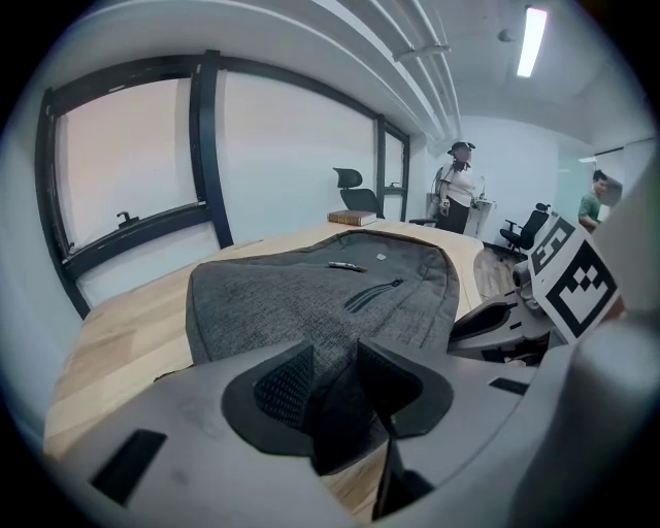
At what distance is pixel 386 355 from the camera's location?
0.234 ft

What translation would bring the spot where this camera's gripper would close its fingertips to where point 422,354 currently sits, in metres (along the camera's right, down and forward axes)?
(0.038, -0.007, -0.043)

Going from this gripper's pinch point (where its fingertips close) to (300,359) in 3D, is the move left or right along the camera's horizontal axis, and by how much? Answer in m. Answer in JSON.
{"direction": "left", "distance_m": 0.026}

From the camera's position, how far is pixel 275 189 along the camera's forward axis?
0.892 metres

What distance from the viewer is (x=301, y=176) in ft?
3.246

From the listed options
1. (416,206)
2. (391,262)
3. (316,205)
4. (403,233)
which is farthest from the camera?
(416,206)

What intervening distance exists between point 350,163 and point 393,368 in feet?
5.084

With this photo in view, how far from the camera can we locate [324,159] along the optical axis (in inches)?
42.07

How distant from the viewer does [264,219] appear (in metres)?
0.902

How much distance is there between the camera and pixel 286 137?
2.670 feet

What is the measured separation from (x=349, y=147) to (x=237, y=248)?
4.209 ft

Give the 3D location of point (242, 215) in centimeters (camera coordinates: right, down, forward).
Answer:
(-51.5, -27.8, 80.0)

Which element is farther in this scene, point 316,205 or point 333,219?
point 316,205

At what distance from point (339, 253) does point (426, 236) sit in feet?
1.467

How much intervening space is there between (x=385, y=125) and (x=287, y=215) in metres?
1.570

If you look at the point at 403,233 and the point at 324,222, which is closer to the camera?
the point at 403,233

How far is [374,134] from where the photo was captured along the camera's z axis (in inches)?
54.77

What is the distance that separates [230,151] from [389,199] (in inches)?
72.94

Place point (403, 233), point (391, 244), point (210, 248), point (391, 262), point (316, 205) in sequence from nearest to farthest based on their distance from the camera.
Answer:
point (391, 262) < point (391, 244) < point (403, 233) < point (210, 248) < point (316, 205)

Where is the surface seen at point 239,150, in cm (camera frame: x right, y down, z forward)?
(-50.8, -62.1, 66.5)

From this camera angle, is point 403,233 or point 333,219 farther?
point 333,219

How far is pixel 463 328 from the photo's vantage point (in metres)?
0.150

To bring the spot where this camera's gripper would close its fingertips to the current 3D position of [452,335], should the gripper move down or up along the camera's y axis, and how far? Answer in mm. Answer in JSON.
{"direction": "down", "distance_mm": 36}

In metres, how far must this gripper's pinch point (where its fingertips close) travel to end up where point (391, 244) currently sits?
0.305

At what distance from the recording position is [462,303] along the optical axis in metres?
0.235

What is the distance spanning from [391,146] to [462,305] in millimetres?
2171

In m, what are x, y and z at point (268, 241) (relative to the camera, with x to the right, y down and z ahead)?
(-0.253, -0.085, 0.587)
